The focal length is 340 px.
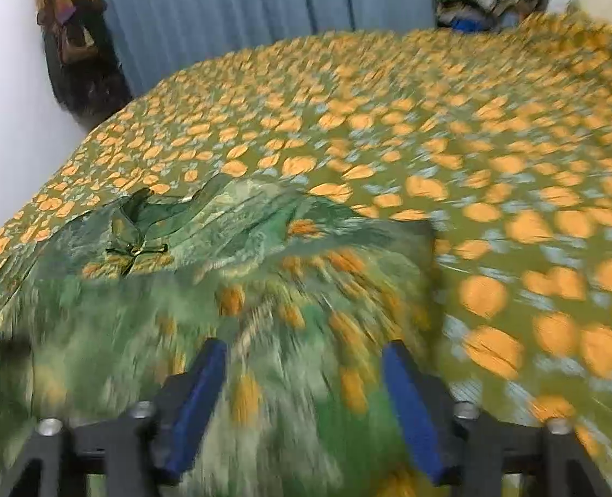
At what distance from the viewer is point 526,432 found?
0.207 ft

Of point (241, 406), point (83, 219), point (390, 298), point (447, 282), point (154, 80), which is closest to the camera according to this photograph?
point (241, 406)

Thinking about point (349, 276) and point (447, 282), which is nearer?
point (349, 276)

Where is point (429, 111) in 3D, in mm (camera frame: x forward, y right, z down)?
(537, 222, -247)

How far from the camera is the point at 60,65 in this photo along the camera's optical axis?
1526mm

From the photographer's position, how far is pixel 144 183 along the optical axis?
50.6 centimetres

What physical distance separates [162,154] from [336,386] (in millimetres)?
580

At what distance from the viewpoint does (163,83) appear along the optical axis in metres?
1.176

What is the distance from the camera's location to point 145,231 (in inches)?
14.40

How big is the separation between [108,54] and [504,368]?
2592mm

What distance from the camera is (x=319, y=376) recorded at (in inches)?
6.27

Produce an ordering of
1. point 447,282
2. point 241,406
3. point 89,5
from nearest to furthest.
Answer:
1. point 241,406
2. point 447,282
3. point 89,5

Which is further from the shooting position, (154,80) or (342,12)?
(154,80)

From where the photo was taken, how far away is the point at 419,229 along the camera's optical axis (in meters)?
0.264

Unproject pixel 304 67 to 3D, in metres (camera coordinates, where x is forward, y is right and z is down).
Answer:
(0.900, -0.005, -0.543)

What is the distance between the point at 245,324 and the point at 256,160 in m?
0.340

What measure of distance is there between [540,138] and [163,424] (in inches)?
23.30

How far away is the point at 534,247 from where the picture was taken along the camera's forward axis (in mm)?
265

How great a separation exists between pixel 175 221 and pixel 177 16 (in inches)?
89.43

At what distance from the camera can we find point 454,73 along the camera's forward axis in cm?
71.0

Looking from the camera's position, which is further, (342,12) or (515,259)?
(342,12)

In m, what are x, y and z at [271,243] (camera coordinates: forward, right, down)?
(0.290, -0.029, -0.005)

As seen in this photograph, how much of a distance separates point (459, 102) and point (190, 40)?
211.7 centimetres
